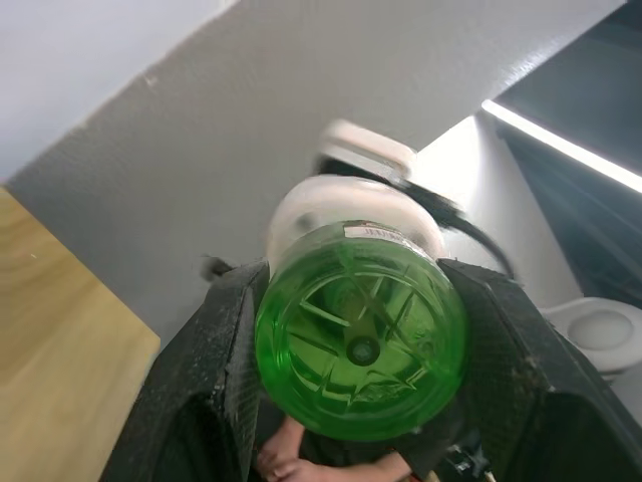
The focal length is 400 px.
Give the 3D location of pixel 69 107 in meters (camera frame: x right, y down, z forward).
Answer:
(-0.336, -0.176, 0.532)

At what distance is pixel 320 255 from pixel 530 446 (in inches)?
1.88

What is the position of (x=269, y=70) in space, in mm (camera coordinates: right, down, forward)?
(-79, -268, 631)

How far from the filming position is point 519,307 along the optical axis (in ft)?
0.229

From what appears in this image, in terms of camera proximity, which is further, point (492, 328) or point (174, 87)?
point (174, 87)

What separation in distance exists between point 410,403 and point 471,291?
26 mm

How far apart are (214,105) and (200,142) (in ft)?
0.211

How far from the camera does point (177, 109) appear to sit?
2.056ft

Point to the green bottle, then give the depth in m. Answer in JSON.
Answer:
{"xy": [361, 347], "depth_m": 0.081}

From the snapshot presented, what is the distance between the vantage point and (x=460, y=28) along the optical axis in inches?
26.81

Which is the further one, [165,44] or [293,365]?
[165,44]

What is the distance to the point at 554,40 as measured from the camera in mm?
740

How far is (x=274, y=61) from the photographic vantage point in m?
0.627

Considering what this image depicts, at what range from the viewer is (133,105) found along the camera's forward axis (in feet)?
1.999

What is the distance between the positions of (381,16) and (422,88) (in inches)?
5.84

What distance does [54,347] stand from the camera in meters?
0.342

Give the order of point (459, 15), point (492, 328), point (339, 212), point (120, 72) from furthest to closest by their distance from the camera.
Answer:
point (459, 15) > point (120, 72) > point (339, 212) > point (492, 328)

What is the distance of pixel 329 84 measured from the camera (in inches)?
26.21
